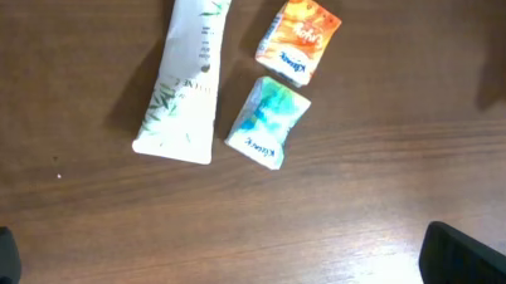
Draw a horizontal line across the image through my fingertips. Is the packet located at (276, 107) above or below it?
above
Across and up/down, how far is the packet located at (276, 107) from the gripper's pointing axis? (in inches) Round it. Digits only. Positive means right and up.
(2, -4)
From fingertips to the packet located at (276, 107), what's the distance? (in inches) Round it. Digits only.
11
